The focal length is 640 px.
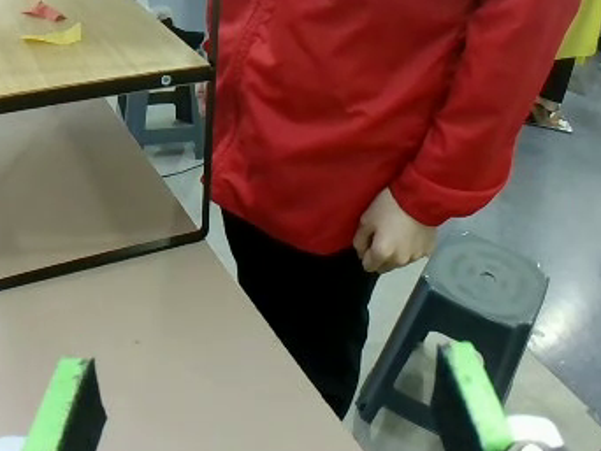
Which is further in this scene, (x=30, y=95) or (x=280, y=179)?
(x=280, y=179)

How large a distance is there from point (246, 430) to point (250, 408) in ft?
0.060

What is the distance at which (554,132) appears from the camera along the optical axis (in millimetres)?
2739

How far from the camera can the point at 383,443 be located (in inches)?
53.96

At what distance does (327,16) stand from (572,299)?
1.569 m

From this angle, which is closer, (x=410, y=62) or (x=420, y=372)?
(x=410, y=62)

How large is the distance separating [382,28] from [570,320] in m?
1.482

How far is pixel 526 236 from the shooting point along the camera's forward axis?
2.076 metres

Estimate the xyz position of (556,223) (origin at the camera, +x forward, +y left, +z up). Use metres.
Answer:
(2.137, -0.902, -0.002)

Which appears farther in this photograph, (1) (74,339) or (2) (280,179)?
(2) (280,179)

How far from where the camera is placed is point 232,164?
673mm

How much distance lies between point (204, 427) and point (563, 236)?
194.9 centimetres

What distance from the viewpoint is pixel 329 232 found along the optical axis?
0.650 meters

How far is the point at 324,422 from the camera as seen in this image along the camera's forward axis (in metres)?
0.396

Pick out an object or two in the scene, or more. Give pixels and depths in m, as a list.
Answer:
- dark stool [477, 283]: 1.264 m

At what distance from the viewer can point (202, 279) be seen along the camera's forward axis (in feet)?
1.661

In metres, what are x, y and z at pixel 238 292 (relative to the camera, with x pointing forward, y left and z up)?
(0.497, 0.048, -0.053)

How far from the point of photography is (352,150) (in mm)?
581
